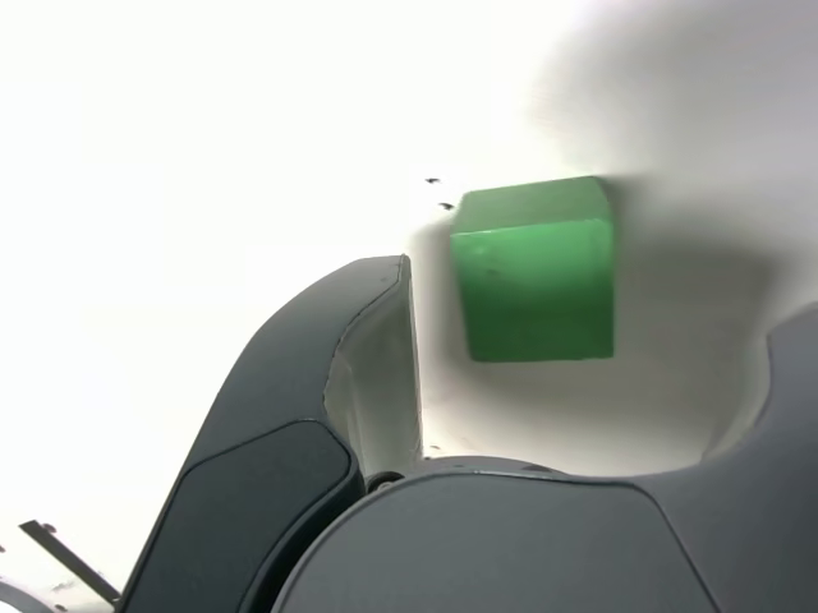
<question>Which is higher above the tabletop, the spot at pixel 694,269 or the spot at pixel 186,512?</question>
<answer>The spot at pixel 186,512.</answer>
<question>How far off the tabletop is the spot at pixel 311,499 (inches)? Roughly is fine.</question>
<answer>5 inches.</answer>
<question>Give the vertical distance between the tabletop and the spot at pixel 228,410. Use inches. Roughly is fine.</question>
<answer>4 inches.</answer>
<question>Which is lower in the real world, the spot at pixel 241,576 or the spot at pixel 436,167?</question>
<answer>The spot at pixel 436,167.</answer>
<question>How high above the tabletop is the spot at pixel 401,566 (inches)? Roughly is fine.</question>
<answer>5 inches.</answer>
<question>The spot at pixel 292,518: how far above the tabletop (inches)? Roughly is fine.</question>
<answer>5 inches.</answer>
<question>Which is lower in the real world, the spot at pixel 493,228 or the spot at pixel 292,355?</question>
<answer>The spot at pixel 493,228.</answer>
